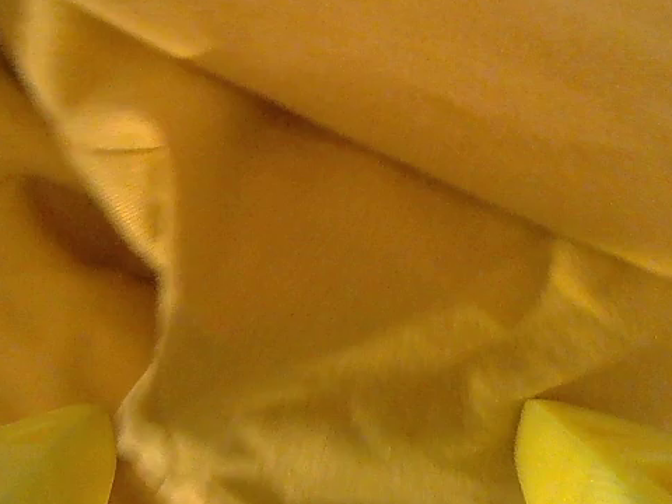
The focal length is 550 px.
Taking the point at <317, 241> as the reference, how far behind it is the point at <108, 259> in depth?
Approx. 39mm.
